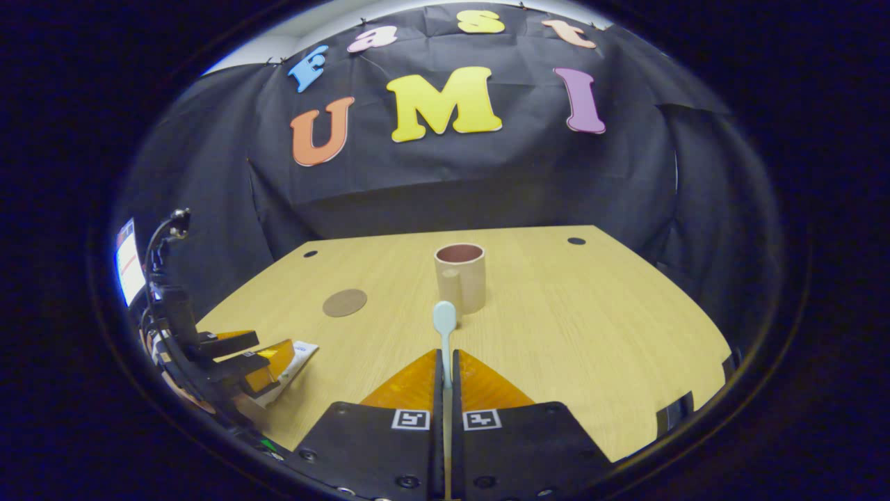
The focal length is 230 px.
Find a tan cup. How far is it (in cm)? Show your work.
Location: (459, 256)
Opposite edges: (437, 283), (485, 277)
Span in pixels = √((485 − 437)² + (283 − 277)²) = 48 px
True span ≈ 7.2 cm
Distance from the camera = focal length × true span / span in pixels = 230 × 7.2 / 48 = 34.5 cm
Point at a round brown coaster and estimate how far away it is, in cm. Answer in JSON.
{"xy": [344, 303], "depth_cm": 42.1}
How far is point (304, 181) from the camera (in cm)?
69.7
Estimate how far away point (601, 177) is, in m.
0.55
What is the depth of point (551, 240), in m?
0.58
